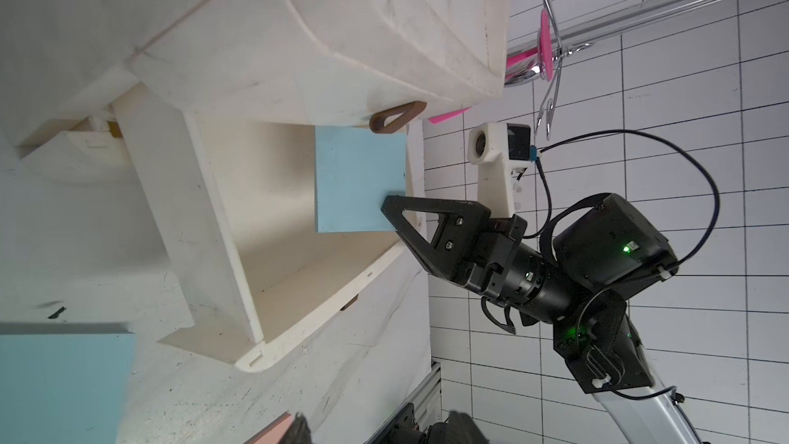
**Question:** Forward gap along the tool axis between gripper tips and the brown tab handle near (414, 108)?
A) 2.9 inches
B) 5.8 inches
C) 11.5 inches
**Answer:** B)

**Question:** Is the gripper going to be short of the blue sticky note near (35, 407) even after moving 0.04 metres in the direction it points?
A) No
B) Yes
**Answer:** B)

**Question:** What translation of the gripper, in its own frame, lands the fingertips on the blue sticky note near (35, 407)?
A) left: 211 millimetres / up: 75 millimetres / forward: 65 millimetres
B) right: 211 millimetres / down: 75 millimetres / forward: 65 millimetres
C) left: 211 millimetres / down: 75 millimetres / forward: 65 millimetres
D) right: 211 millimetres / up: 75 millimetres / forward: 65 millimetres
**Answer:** C)

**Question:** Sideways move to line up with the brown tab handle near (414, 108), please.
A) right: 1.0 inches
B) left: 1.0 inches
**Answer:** A)

